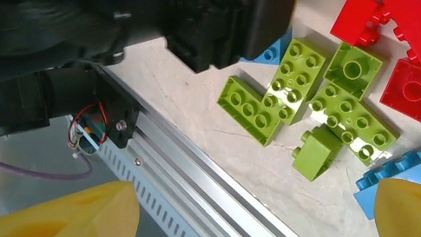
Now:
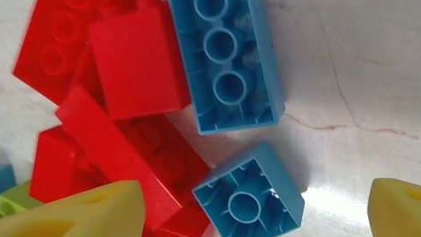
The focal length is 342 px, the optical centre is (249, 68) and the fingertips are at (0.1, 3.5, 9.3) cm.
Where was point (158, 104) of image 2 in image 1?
out of view
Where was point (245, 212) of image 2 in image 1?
out of view
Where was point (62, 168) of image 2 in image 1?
[361, 16]
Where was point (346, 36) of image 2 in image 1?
out of view
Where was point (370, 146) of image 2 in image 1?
out of view
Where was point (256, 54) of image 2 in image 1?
out of view
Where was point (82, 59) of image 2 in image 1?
out of view
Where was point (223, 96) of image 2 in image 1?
out of view
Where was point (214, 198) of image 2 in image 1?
out of view
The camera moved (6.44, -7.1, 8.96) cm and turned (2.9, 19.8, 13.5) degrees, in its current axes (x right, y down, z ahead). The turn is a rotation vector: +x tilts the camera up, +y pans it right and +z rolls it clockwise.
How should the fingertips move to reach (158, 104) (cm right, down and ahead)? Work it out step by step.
Match in image 1: out of view, so can't triangulate
Depth by eye ≈ 12.5 cm
Right of the camera = (x - centre x) × depth / focal length = (158 - 249) × 12.5 / 342 = -3.3 cm
Down from the camera = (y - centre y) × depth / focal length = (104 - 68) × 12.5 / 342 = 1.3 cm
From the fingertips = (right, down, depth) - fingertips = (-3.3, 1.3, 12.5) - (0.1, 3.5, 9.3) = (-3.4, -2.2, 3.2) cm
Would the fingertips close on that exact spot? no
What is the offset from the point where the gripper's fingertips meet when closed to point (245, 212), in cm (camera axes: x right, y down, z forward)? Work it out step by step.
Match in image 1: out of view, so can't triangulate
Depth by eye ≈ 13.3 cm
Right of the camera = (x - centre x) × depth / focal length = (245 - 249) × 13.3 / 342 = -0.2 cm
Down from the camera = (y - centre y) × depth / focal length = (212 - 68) × 13.3 / 342 = 5.6 cm
From the fingertips = (right, down, depth) - fingertips = (-0.2, 5.6, 13.3) - (0.1, 3.5, 9.3) = (-0.3, 2.1, 4.0) cm
Would the fingertips close on that exact spot? no
